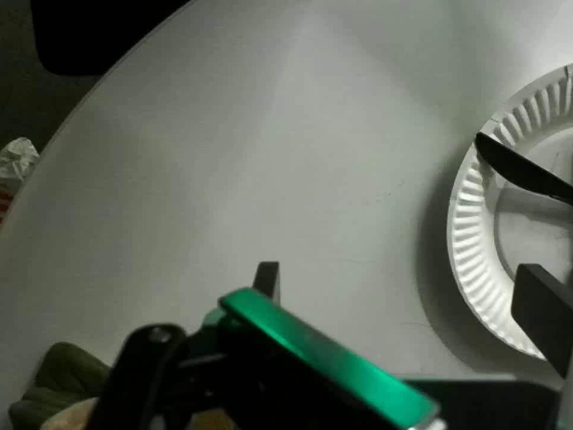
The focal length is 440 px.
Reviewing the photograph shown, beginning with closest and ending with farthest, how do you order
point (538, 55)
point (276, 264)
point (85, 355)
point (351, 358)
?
1. point (351, 358)
2. point (276, 264)
3. point (538, 55)
4. point (85, 355)

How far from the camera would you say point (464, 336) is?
338 mm

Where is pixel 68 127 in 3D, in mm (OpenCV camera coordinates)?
(-160, -64, 334)

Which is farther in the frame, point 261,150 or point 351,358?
point 261,150

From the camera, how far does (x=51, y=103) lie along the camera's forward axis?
1.23 m

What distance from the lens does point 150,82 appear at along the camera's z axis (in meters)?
0.33

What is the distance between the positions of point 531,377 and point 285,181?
0.841 feet

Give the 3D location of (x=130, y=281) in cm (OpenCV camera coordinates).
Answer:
(-11.9, 5.1, 34.4)

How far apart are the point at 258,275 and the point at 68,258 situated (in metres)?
0.25

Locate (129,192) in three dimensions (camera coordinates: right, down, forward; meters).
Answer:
(-0.116, -0.017, 0.335)

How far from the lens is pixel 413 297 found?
0.33m

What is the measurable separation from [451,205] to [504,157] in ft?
0.17

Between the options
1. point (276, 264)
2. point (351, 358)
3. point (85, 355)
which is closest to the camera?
point (351, 358)

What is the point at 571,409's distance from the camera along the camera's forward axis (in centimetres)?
7.2

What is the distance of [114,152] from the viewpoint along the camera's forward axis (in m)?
0.33

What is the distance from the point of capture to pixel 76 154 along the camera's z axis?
335 millimetres

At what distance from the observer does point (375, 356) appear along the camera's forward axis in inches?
13.49

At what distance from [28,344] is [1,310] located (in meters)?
0.03

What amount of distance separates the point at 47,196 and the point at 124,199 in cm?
5.8

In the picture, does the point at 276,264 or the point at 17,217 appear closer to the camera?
the point at 276,264

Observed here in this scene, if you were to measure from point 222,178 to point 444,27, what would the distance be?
193 millimetres

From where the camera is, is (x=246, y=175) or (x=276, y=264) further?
(x=246, y=175)

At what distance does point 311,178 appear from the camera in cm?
32.5
